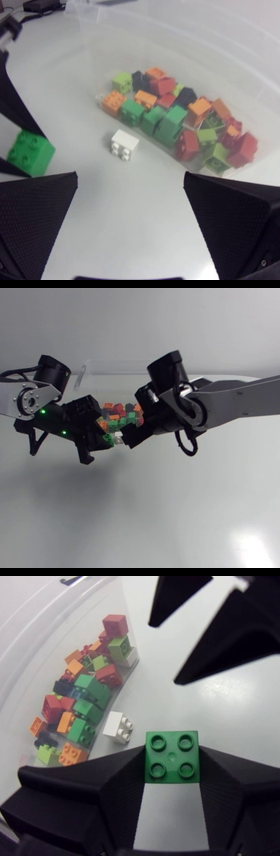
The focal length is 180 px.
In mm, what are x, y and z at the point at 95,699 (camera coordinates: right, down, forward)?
(-60, -20, 228)

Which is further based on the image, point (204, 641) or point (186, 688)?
point (186, 688)

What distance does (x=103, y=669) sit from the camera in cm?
22.3

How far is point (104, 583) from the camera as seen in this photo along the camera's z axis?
152 millimetres

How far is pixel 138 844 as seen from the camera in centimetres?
17.0

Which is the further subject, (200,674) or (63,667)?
(63,667)

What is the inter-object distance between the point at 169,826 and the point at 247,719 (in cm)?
16.1

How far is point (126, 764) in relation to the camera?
6.8cm

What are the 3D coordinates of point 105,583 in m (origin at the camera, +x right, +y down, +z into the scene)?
(-0.046, -0.145, 0.155)

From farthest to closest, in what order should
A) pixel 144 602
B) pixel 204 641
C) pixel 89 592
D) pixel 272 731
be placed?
pixel 144 602 > pixel 272 731 > pixel 89 592 > pixel 204 641

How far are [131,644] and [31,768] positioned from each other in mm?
246

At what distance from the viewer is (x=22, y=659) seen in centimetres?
10.7

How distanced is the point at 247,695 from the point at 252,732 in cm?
5.5

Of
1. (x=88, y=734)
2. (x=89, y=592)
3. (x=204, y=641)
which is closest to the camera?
(x=204, y=641)

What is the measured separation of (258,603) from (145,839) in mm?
232

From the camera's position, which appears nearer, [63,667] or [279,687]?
[63,667]

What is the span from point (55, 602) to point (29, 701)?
0.087 metres

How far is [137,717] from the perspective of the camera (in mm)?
246

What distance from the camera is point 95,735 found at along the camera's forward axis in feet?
0.816

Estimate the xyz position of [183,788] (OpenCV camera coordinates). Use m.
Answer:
(0.046, 0.084, 0.185)

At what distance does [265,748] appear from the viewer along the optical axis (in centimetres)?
16.7

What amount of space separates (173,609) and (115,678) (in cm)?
13.6

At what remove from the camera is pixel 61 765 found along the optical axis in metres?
0.197
